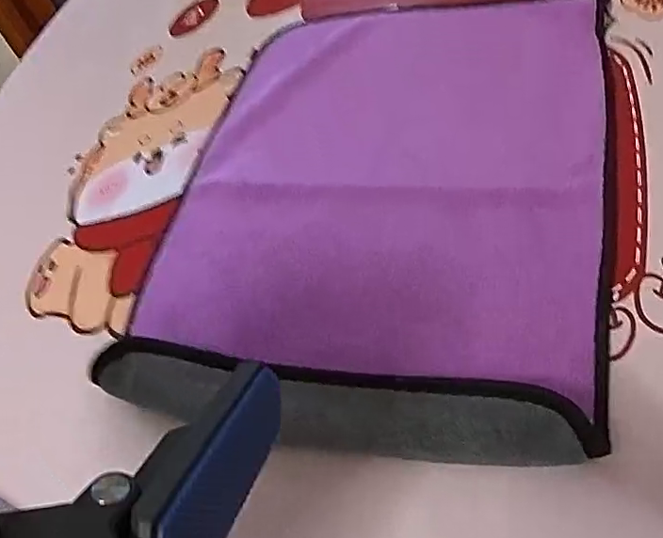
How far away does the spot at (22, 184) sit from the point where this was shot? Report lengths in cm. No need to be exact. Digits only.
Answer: 52
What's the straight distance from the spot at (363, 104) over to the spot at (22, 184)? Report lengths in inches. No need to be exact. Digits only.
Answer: 14
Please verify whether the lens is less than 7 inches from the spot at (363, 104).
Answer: No.
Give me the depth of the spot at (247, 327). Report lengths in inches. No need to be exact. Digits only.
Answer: 13
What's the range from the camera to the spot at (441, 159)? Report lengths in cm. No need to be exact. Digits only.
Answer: 35
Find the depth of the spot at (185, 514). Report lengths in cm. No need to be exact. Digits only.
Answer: 9
